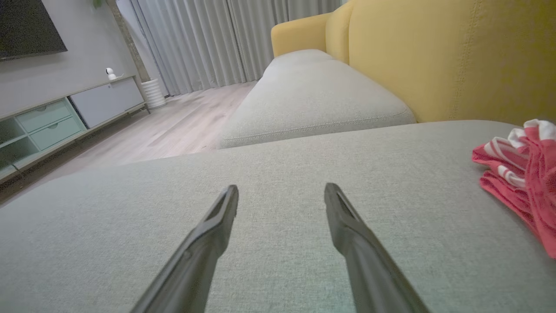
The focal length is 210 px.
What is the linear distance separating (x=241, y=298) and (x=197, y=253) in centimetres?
11.8

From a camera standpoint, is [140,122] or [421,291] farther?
[140,122]

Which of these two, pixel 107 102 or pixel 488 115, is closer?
pixel 488 115

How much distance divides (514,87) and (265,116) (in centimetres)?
56.1

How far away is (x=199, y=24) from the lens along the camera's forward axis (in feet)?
10.345

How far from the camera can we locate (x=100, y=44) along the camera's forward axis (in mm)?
2484

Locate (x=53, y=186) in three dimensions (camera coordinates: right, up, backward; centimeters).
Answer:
(-48.7, -2.8, -44.2)

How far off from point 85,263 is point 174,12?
13.186 ft

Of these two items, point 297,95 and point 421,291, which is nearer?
point 421,291

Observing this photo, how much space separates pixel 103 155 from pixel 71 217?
185.9 centimetres

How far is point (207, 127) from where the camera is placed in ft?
6.002

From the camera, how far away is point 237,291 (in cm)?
17.0

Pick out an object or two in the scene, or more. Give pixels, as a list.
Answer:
- garment [525,174]

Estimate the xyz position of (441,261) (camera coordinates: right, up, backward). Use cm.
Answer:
(12.6, -6.8, -16.2)

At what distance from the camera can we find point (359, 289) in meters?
0.068

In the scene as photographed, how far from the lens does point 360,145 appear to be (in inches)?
13.30

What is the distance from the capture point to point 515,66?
1.269 ft

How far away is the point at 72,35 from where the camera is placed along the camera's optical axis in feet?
7.072
